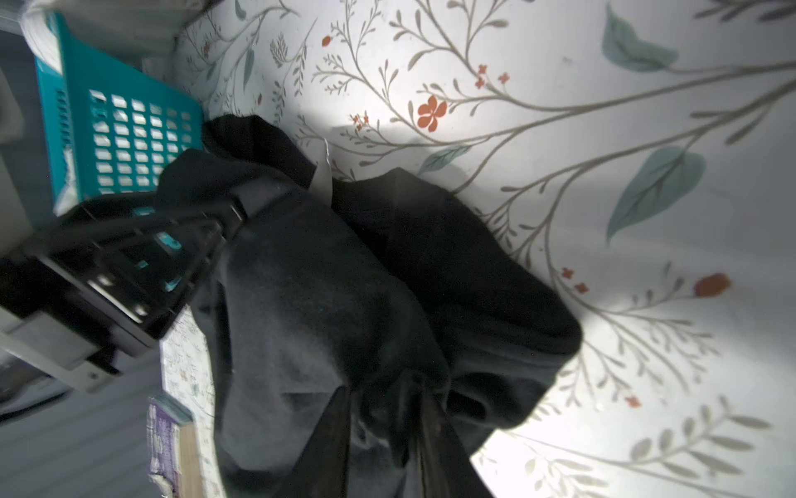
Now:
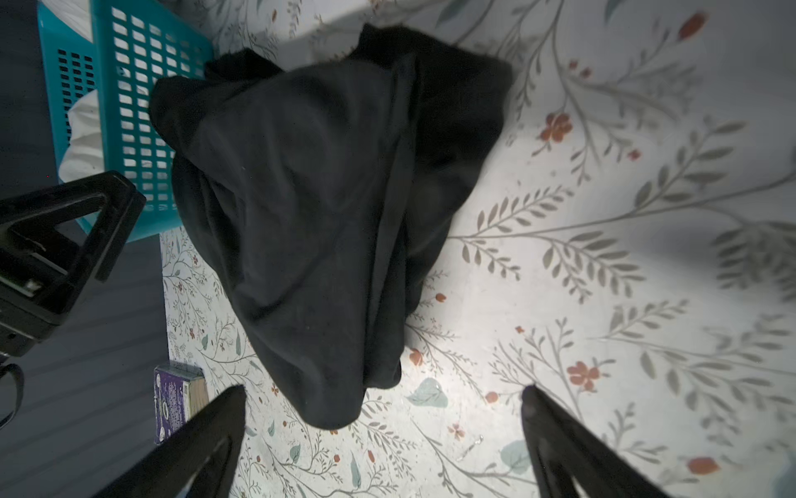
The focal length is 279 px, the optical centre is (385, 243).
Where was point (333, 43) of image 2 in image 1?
[315, 148]
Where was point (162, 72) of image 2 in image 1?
[146, 146]
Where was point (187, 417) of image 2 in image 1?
[176, 461]
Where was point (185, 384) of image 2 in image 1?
[177, 428]
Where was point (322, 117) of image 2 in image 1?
[281, 299]
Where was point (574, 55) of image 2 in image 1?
[569, 264]
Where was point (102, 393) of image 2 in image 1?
[100, 419]
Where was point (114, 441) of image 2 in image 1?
[111, 464]
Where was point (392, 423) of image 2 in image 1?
out of view
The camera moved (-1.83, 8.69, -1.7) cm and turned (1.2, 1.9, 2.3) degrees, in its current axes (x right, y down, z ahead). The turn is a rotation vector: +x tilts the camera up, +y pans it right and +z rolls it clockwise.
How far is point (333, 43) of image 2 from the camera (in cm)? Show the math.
In image 1: (315, 148)
Lens distortion: small, but non-square pixels can throw off triangulation
Depth ≈ 21.1 cm
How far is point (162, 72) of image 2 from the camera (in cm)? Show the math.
In image 1: (146, 146)
Lens distortion: small, but non-square pixels can throw off triangulation
Depth ≈ 27.5 cm
